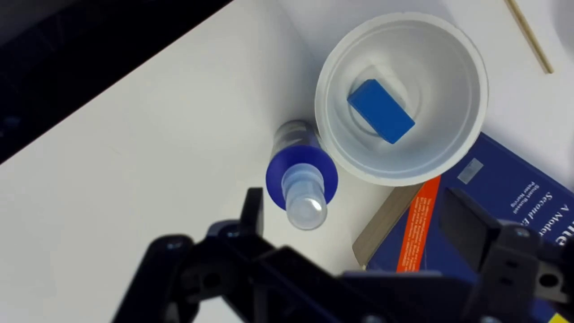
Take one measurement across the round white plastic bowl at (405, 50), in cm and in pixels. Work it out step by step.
True size: about 15.8 cm
Edge pixels: (315, 99), (487, 99)
Size in the image = 487 - 315 = 172 px
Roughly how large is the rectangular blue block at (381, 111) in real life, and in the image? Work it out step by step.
True size: about 6.6 cm
Edge pixels: (359, 87), (403, 134)
Size in the image = sqrt((403 - 359)^2 + (134 - 87)^2) = 64 px
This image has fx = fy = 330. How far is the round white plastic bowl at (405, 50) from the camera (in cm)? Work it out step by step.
Distance from the camera = focal length * true size / size in the image = 330 * 15.8 / 172 = 30.3 cm
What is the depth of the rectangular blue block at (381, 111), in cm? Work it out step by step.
Distance from the camera = focal length * true size / size in the image = 330 * 6.6 / 64 = 34.0 cm
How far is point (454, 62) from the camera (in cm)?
31.2
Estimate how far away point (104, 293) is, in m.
0.426
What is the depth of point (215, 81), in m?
0.358
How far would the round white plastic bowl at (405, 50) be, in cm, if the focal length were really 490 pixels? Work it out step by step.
Distance from the camera = focal length * true size / size in the image = 490 * 15.8 / 172 = 45.0 cm
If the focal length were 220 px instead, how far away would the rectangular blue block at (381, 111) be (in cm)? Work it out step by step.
Distance from the camera = focal length * true size / size in the image = 220 * 6.6 / 64 = 22.7 cm
